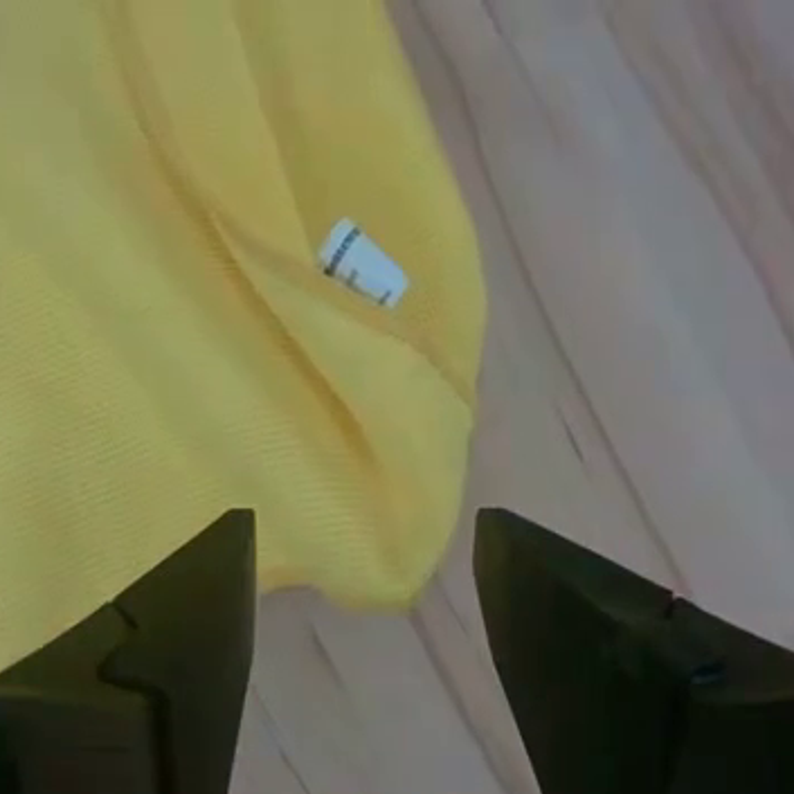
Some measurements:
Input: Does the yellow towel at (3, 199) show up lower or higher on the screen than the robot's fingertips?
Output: The yellow towel at (3, 199) is higher in the photo.
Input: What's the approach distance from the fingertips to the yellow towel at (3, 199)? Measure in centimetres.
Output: 9.2 centimetres.
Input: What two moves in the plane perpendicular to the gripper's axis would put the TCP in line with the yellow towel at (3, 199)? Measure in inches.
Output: Move 3.3 inches to the left and 1.6 inches up.
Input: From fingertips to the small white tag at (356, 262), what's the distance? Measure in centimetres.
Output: Something like 8.9 centimetres.
